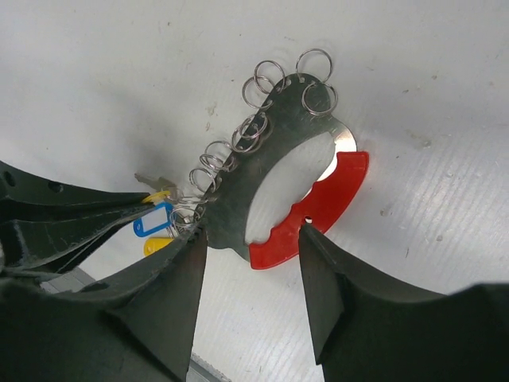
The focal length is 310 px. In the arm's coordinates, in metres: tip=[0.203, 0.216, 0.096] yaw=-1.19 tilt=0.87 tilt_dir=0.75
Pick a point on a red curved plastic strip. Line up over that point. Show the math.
Red curved plastic strip: pixel (331, 195)
Going straight down, the gripper lands at: (296, 209)
Gap right in the image: about 0.024 m
Gap up in the image: about 0.011 m
Image right, in the arm's axes = (cos(yaw), sin(yaw)) = (cos(-1.19), sin(-1.19)) = (0.372, -0.928)
Image up, in the arm's axes = (-sin(yaw), cos(yaw)) = (0.928, 0.372)
Move = gap right * image right + gap up * image up = 0.024 * (0.372, -0.928) + 0.011 * (0.928, 0.372) = (0.019, -0.018) m
Target = tip + move = (0.203, 0.216) + (0.019, -0.018) = (0.222, 0.198) m
Length of the move = sqrt(0.019^2 + (-0.018)^2) = 0.026 m
Lined up before the move (within 0.02 m)? 0.026 >= 0.02, so no
